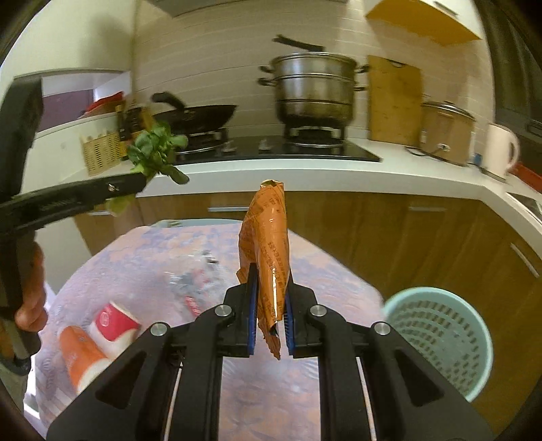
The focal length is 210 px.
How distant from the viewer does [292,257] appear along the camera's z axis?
33.8 cm

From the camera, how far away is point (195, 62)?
0.757m

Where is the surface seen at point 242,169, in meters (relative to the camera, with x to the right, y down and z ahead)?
(-0.058, -0.107, 0.427)

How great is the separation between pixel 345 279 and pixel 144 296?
31.0cm

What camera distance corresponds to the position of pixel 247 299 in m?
0.083

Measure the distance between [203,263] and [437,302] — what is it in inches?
18.71

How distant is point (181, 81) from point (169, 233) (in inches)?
33.93

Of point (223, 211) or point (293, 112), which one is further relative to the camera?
point (293, 112)

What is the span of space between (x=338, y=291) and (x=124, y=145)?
0.990 meters

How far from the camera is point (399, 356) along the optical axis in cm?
4.8

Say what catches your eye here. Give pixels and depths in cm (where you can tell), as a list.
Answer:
- orange snack wrapper (267, 244): 9.4 cm
- red-and-white cup (113, 322): 18.4 cm
- floral cloth (298, 390): 16.1 cm
- clear plastic bag (193, 274)
- pale green perforated trash basket (436, 335)
- orange cup (81, 356)

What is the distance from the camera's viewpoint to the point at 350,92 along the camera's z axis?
529 millimetres

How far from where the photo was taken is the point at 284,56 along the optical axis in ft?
1.594

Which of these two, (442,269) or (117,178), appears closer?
(117,178)

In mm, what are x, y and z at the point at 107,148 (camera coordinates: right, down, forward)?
(-679, -302, 636)

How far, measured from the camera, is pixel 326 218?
0.489 meters

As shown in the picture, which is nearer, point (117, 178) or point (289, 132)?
point (117, 178)

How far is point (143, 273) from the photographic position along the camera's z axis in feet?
1.007
